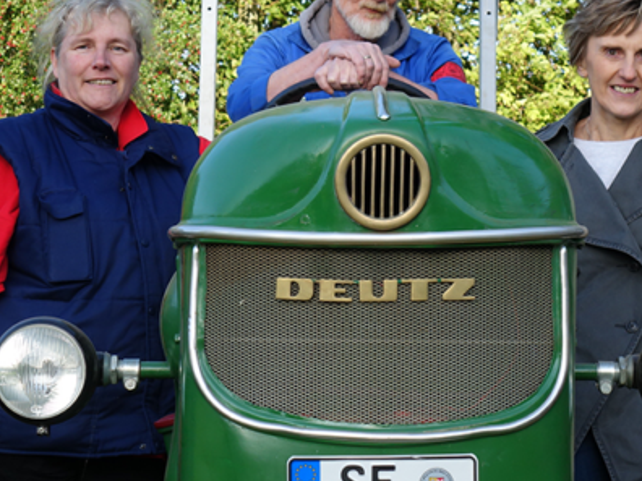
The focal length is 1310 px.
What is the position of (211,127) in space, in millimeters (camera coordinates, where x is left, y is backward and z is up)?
(300, -3636, 312)

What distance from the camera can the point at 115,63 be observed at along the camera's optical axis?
3286 mm

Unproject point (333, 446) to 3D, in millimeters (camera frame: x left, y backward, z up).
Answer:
(-20, -2094, -331)

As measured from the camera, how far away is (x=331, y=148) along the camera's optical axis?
218 centimetres

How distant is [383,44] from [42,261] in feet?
3.36

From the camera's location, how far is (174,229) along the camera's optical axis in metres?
2.26

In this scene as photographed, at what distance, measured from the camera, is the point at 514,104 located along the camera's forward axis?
11466mm

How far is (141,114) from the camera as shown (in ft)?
11.2

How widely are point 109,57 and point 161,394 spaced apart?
2.78 feet

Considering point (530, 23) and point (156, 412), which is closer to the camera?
point (156, 412)

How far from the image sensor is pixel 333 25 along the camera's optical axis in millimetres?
3416

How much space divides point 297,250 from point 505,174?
1.26 ft

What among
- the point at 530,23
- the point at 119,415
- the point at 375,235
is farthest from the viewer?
the point at 530,23

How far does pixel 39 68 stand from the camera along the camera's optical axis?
354cm

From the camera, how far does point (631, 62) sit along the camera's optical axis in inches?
122

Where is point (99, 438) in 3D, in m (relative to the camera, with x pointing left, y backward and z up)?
(0.51, -3.02, -0.45)

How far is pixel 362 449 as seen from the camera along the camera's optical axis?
82.1 inches

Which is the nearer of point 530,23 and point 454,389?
point 454,389

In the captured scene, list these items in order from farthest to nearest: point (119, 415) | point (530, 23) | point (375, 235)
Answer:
point (530, 23)
point (119, 415)
point (375, 235)

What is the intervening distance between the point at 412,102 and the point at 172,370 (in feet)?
2.17

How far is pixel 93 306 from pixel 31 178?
33cm

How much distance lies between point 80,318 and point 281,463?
106 centimetres
